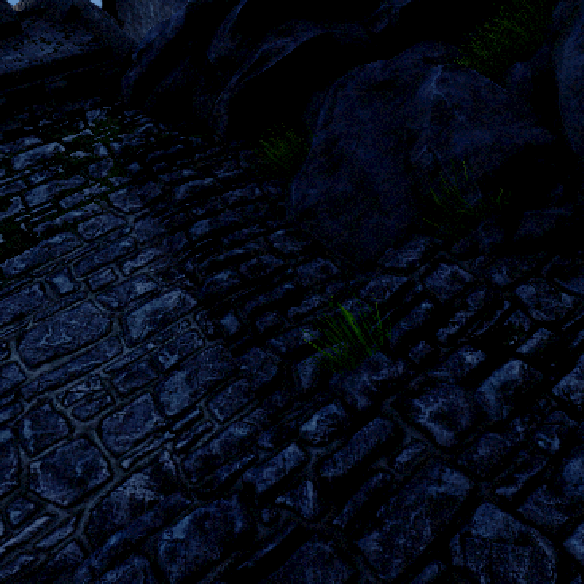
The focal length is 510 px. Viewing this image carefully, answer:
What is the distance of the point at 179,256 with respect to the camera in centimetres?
594

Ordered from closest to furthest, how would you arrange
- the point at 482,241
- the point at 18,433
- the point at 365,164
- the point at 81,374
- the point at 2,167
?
the point at 18,433
the point at 81,374
the point at 482,241
the point at 365,164
the point at 2,167

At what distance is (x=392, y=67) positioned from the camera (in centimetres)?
686

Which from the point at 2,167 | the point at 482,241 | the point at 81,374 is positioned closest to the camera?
the point at 81,374

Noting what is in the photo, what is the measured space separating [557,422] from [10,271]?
561 centimetres

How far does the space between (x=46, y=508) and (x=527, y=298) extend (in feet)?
15.2

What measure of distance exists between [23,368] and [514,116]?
5.98m

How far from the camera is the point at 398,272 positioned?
5.55 m

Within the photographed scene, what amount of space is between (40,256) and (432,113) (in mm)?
4951

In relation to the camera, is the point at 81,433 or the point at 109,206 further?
the point at 109,206

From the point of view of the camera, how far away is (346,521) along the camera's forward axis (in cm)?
396

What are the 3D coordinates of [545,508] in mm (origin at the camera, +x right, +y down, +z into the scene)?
(1756, 1485, 4016)

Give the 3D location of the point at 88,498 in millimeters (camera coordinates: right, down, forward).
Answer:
(-1668, 1652, 4227)

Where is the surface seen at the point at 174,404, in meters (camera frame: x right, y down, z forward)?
(-1.11, 1.02, 4.80)

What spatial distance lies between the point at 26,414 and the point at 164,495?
4.94 ft

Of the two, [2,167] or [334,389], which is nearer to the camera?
[334,389]

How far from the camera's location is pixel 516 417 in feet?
14.7

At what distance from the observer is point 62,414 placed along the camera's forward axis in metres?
4.64

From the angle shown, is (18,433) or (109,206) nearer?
(18,433)

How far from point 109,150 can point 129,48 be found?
2408 millimetres

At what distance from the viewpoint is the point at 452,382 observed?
4.68 meters

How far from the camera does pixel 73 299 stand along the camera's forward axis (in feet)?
17.9

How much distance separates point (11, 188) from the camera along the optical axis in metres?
6.53
